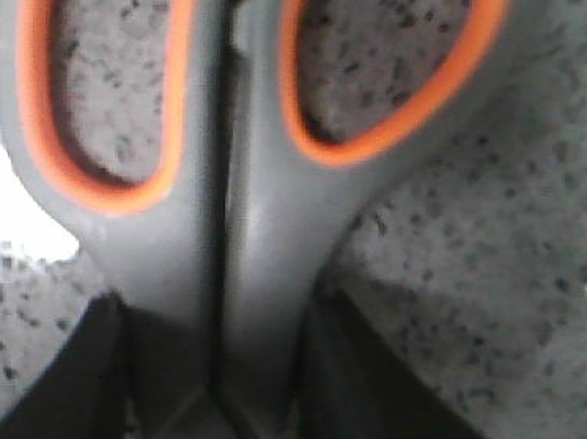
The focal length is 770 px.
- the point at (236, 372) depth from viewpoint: 11 centimetres.
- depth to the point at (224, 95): 12 centimetres.
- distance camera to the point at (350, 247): 13 centimetres.
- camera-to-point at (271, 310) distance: 12 centimetres.
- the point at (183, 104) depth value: 11 centimetres.
